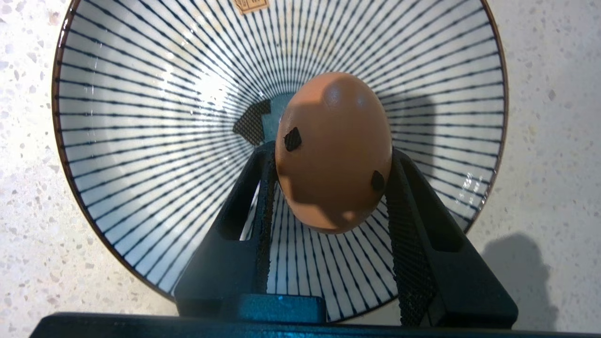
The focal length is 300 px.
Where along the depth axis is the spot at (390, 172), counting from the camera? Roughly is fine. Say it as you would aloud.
eleven centimetres

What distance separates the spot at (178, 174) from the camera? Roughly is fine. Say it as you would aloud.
fourteen centimetres

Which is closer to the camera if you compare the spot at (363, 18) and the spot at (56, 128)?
the spot at (56, 128)

